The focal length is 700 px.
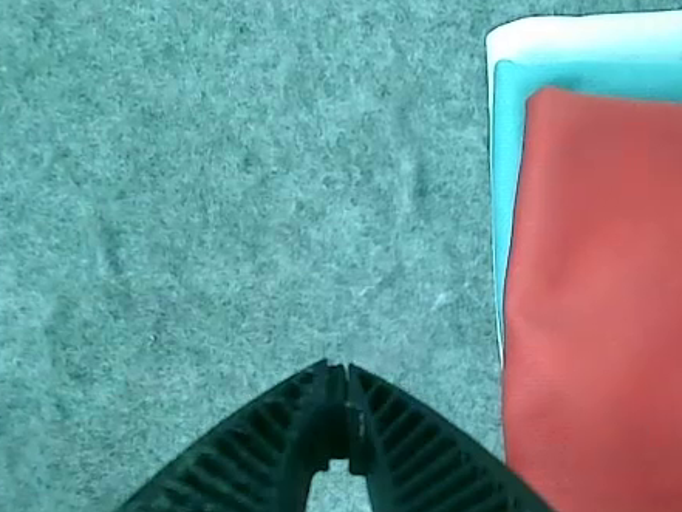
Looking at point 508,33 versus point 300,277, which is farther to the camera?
point 300,277

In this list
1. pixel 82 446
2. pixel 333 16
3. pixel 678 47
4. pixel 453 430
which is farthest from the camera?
pixel 82 446

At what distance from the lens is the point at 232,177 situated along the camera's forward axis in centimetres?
24.8

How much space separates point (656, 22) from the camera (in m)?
0.207

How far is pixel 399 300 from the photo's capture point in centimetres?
24.4

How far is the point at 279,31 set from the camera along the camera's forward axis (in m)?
0.239

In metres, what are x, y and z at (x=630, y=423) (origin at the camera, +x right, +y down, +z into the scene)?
(0.080, 0.046, 0.188)

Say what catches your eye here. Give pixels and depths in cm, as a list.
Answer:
- teal shirt [678, 82]: 20.4 cm

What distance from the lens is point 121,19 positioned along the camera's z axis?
247 mm

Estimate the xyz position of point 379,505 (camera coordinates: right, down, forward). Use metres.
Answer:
(0.006, 0.036, 0.100)

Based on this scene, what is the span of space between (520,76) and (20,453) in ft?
0.749

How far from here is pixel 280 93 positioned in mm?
242

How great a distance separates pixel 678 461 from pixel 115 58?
0.219 m

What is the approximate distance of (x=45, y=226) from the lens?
26.2cm

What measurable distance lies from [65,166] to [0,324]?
0.213ft

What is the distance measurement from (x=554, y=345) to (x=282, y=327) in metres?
0.100

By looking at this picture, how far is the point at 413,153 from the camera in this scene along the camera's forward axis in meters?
0.237

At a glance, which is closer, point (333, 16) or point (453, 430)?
point (453, 430)
